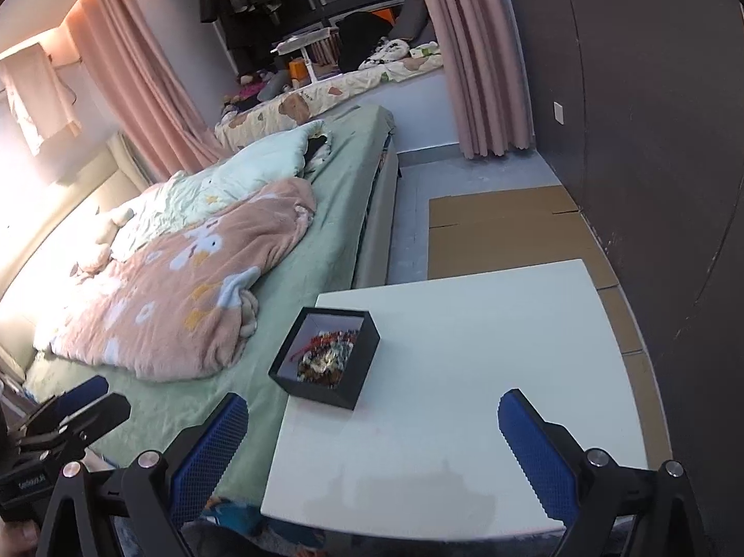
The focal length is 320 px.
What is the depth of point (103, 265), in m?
1.12
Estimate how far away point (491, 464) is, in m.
0.29
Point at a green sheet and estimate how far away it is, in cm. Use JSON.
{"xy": [321, 263], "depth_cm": 64.1}
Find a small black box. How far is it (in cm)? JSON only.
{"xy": [313, 319], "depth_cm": 45.9}
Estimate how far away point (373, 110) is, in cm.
139.1
